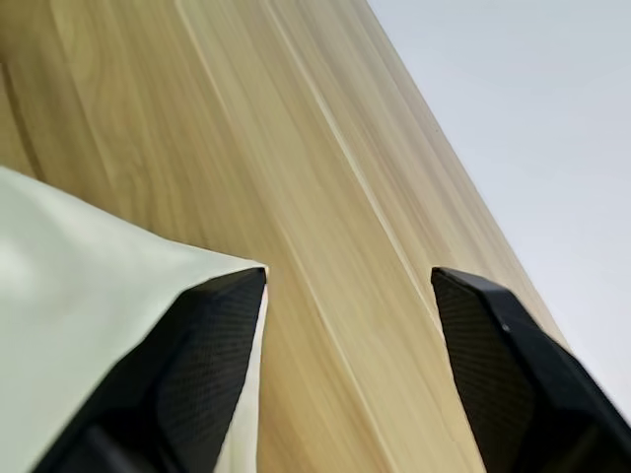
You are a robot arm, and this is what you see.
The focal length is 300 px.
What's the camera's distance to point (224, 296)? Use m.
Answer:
0.070 m
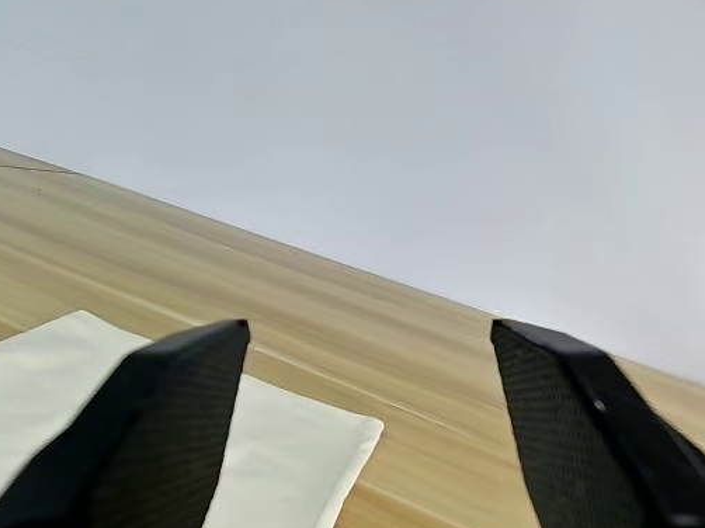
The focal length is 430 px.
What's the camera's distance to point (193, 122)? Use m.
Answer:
0.640 m
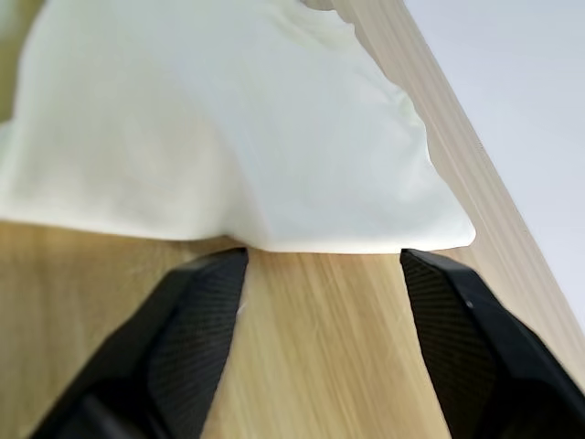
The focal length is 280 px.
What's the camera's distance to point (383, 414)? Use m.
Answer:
0.123 m
